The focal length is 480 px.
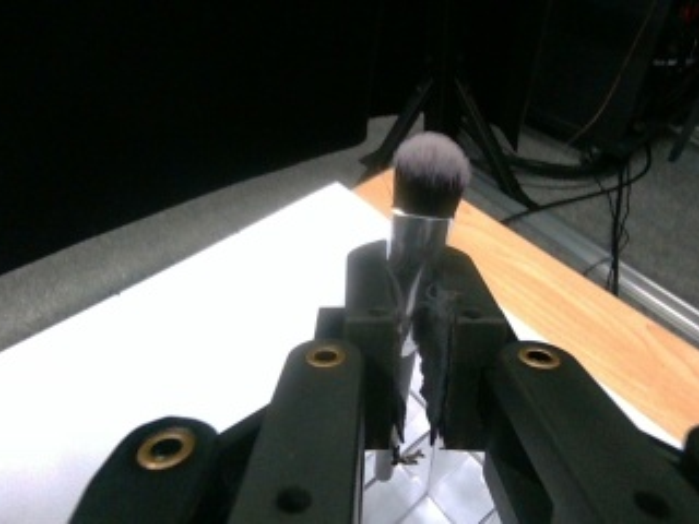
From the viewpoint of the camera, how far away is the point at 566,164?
147.1 centimetres

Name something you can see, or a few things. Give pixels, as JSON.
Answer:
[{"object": "makeup brush", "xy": [429, 182]}]

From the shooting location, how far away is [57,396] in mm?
362

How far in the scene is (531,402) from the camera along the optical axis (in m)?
0.06

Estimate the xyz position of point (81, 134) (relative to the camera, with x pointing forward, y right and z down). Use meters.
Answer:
(0.938, -0.526, -0.252)

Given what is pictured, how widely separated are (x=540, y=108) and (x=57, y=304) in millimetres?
1511

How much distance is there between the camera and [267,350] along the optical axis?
377mm

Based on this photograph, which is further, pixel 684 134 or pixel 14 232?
pixel 684 134

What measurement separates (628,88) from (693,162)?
0.43 metres

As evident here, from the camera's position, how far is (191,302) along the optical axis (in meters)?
0.42

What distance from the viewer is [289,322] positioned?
1.295ft

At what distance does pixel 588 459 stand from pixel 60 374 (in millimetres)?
417

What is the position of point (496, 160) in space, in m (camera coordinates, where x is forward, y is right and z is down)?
(1.365, 0.427, -0.294)

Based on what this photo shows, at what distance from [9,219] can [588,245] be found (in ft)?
4.47

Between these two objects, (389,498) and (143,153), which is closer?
(389,498)

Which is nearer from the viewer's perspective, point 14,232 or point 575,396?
point 575,396

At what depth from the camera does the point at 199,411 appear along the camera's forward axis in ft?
1.13

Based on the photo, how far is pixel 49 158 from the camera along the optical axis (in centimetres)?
93.4
